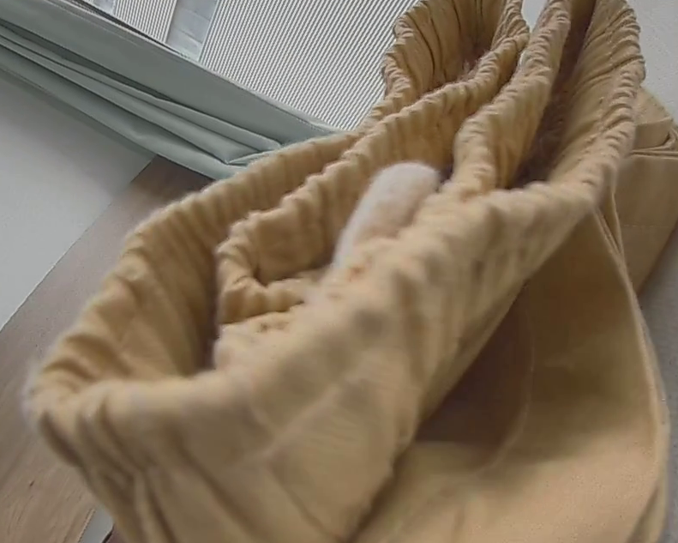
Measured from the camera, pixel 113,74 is 107 centimeters away.
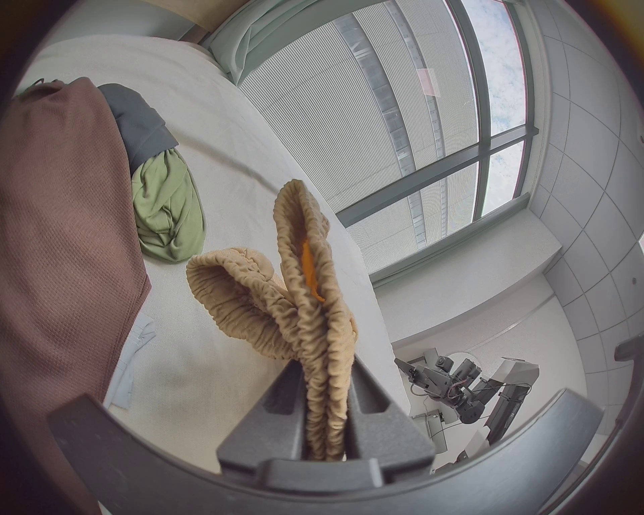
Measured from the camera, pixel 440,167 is 121 centimeters away.
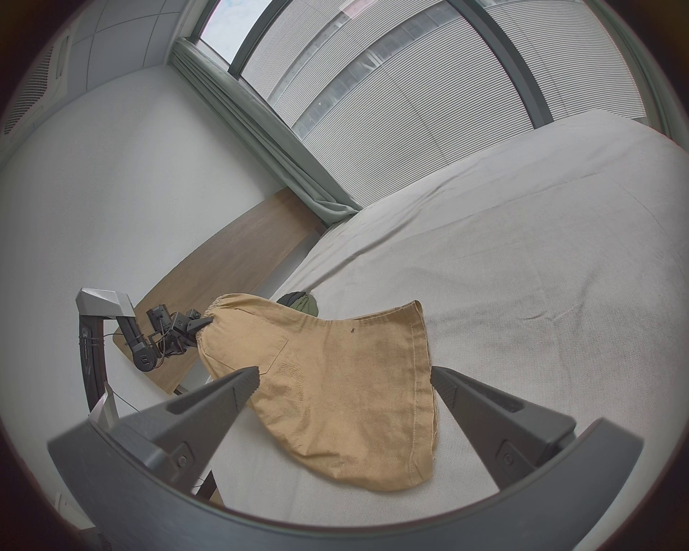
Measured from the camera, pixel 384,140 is 95 centimeters away.
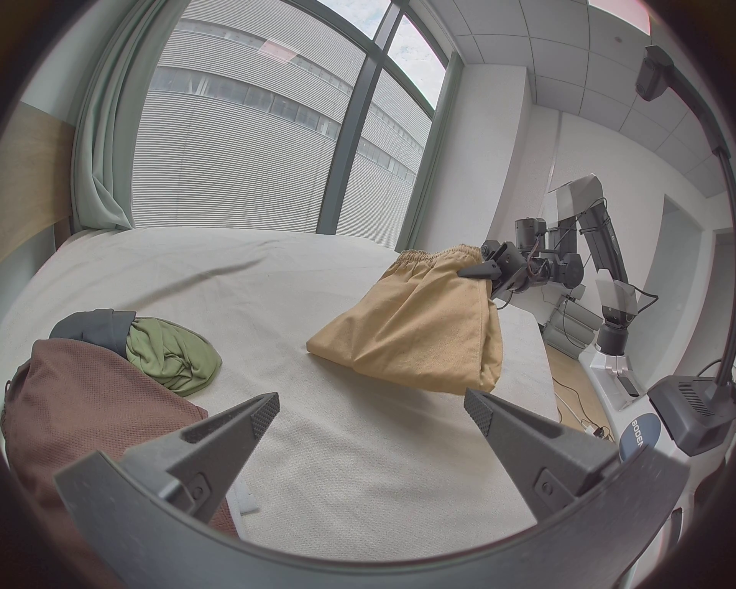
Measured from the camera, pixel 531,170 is 176 centimeters away.
